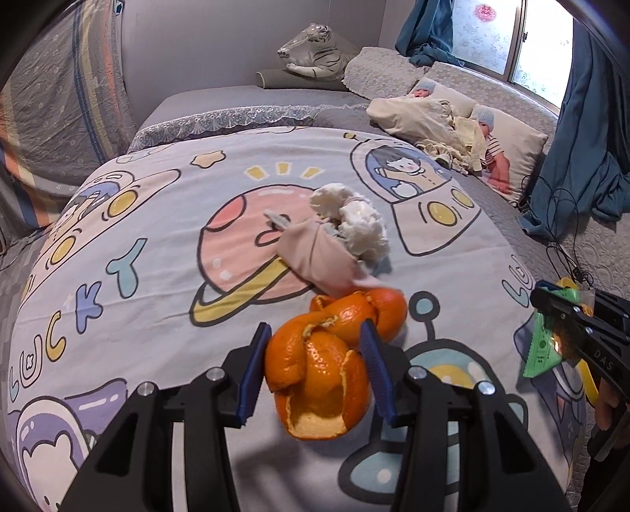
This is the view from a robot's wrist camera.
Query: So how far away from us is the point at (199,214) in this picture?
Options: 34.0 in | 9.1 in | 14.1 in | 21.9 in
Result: 9.1 in
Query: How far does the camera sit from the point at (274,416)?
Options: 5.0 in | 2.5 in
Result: 5.0 in
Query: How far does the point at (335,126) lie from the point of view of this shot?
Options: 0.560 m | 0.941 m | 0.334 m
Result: 0.941 m
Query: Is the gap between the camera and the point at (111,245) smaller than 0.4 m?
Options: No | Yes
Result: Yes
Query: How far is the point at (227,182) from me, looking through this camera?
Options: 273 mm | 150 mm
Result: 273 mm
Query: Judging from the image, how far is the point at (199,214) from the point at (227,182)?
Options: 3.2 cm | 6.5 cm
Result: 6.5 cm
